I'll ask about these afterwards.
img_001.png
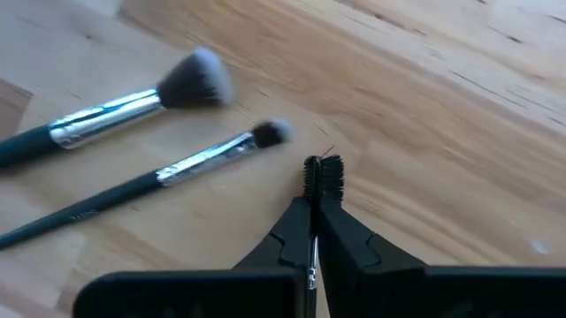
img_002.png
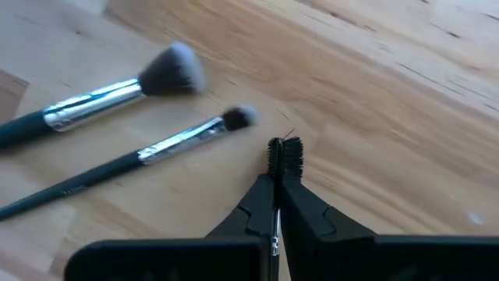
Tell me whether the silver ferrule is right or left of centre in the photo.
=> left
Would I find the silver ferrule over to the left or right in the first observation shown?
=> left
